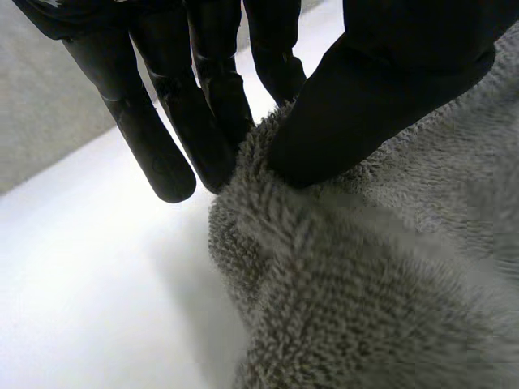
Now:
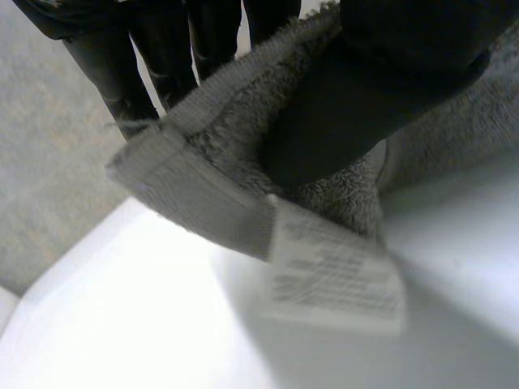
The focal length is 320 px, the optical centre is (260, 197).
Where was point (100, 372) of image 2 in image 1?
out of view
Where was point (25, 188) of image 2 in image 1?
out of view
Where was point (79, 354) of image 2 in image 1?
out of view
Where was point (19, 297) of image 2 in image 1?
out of view
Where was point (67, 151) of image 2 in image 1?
out of view
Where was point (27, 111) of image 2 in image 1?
out of view
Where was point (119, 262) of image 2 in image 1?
out of view
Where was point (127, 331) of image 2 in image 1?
out of view
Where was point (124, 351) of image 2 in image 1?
out of view
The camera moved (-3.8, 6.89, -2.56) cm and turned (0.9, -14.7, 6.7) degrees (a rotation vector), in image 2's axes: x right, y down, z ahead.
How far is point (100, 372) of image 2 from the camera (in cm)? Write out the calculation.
In image 1: out of view, so can't triangulate
Depth by eye ≈ 22.6 cm
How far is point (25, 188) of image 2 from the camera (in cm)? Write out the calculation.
In image 1: out of view, so can't triangulate
Depth by eye ≈ 54.4 cm
